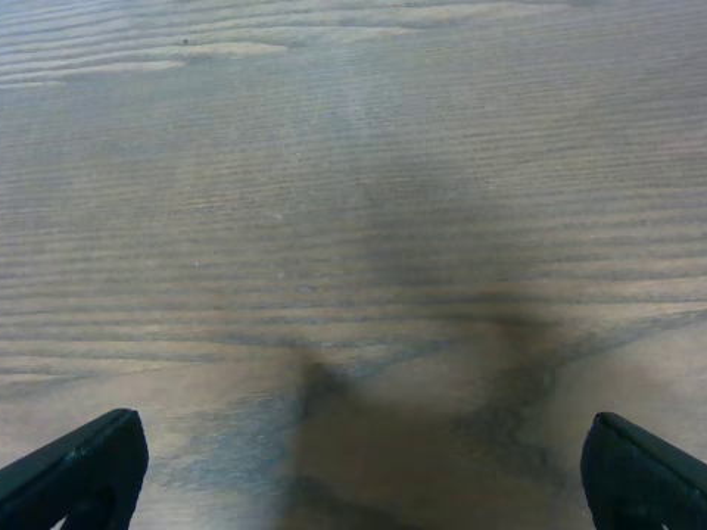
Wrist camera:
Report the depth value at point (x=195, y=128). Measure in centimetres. About 25.2 cm
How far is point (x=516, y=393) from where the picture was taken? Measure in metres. About 0.171 m
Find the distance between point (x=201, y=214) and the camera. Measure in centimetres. About 22.6 cm
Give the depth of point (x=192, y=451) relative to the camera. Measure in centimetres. About 17.6 cm
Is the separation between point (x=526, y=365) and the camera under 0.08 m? No
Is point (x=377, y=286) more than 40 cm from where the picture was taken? No
